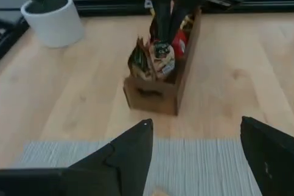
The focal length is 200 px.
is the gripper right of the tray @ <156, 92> yep
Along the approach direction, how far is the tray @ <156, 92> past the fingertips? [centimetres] Around 15.2 centimetres forward.
